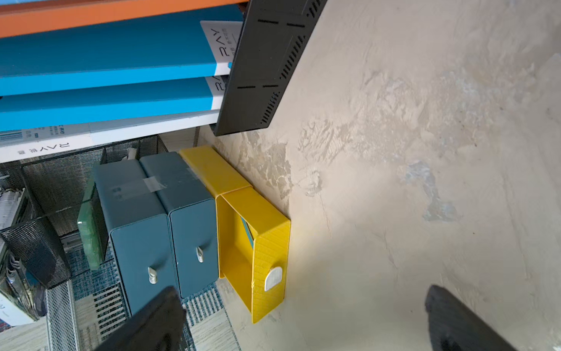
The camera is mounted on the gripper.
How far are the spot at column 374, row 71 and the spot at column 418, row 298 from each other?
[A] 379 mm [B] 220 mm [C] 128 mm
B
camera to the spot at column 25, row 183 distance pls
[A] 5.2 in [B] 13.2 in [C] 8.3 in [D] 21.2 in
D
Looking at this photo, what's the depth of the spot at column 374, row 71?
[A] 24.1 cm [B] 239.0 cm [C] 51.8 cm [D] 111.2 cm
A
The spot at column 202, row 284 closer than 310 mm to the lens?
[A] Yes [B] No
B
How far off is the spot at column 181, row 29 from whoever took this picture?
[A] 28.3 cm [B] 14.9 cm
A
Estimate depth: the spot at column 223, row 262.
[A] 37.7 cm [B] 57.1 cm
B
